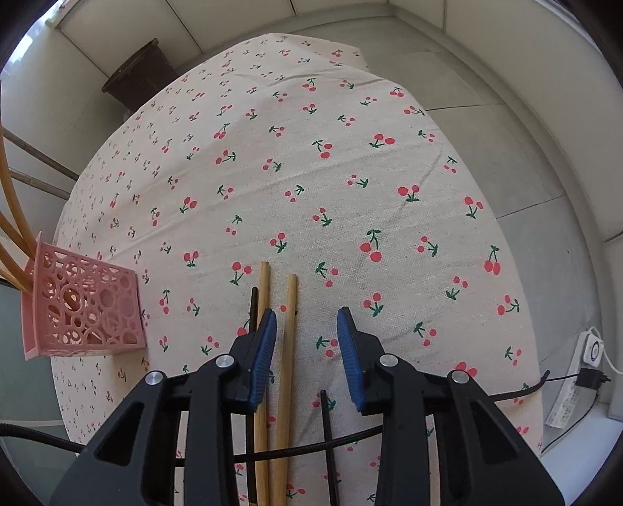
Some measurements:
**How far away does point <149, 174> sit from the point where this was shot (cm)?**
18.7 cm

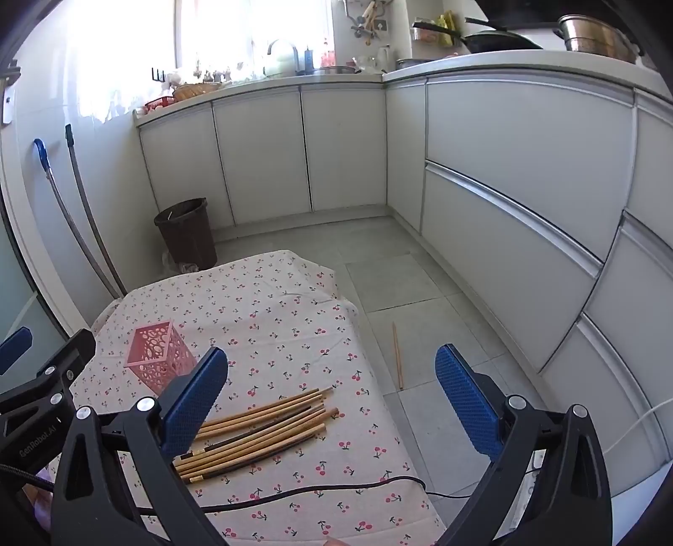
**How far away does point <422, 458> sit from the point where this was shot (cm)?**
43.3 cm

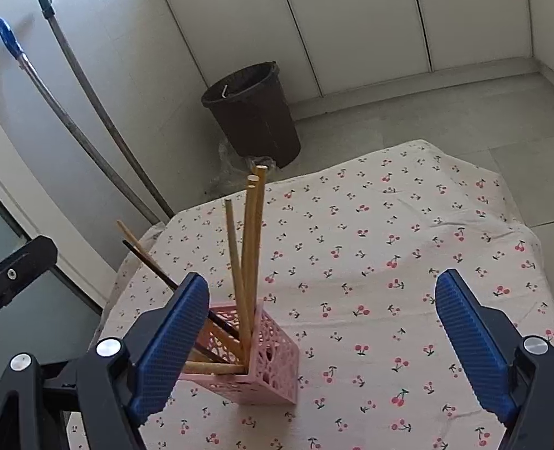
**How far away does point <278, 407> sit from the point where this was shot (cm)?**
31.5 cm

